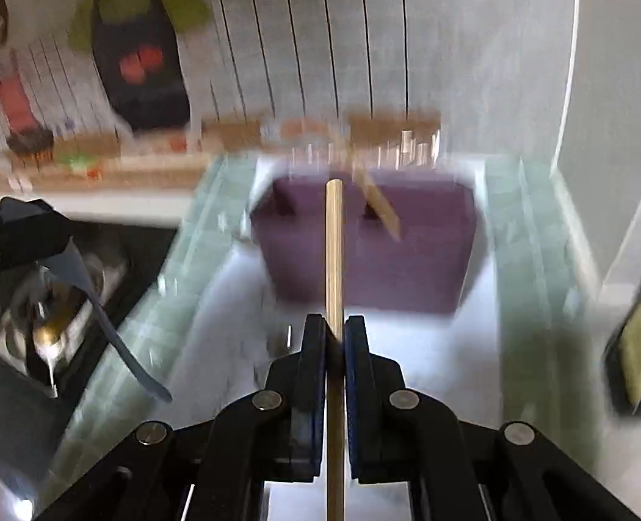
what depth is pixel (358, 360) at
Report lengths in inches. Roughly 3.8 inches.
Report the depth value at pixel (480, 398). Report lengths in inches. 10.7 inches.
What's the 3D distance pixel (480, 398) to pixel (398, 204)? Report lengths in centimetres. They're about 18.7 centimetres apart.
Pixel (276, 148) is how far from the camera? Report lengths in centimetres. Roughly 46.7 centimetres from the viewpoint.
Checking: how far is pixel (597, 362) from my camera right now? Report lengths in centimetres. Depth: 26.4 centimetres.
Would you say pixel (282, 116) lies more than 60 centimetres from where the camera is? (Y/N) N.
